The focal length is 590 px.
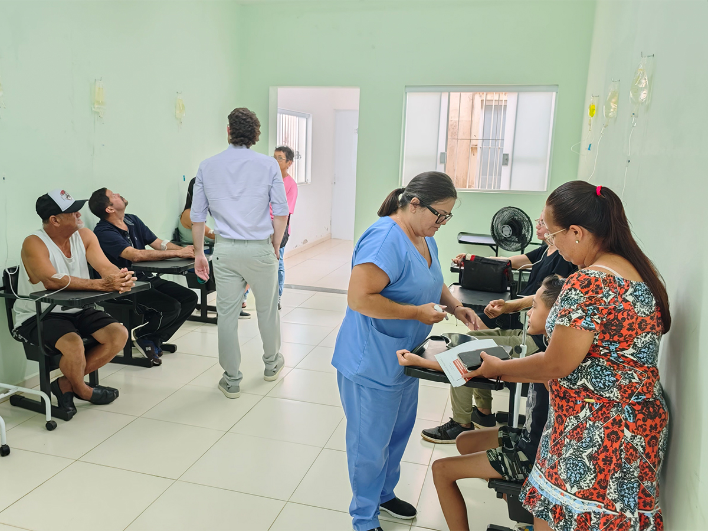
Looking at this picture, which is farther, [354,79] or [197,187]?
[354,79]

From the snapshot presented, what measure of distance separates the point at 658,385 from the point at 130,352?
3463 mm

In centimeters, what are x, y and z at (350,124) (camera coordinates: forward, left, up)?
(1041, 8, 248)

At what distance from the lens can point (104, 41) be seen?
4.16 metres

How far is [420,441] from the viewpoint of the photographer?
3.16 meters

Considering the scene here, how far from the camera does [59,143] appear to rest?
3.77 meters

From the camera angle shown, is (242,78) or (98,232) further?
(242,78)

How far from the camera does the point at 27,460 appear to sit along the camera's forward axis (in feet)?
8.97

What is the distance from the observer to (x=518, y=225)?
4110 millimetres

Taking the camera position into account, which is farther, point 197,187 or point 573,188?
point 197,187

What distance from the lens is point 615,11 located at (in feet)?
14.2

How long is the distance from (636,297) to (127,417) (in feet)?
8.98

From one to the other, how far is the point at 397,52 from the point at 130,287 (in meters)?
4.11

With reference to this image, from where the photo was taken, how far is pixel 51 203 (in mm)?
3183

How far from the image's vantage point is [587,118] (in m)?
5.46

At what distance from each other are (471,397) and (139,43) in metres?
3.67

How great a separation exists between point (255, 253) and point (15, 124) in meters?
1.61

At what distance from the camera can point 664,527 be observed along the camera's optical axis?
6.05 feet

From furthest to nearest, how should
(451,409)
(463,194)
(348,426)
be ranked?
(463,194) > (451,409) > (348,426)

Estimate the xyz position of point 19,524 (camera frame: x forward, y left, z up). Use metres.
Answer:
(2.24, 1.32, -1.02)

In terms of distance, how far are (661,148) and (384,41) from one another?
14.3 feet

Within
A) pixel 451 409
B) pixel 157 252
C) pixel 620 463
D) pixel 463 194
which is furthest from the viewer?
pixel 463 194

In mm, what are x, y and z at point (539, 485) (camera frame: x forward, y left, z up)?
(1703, -522, -622)
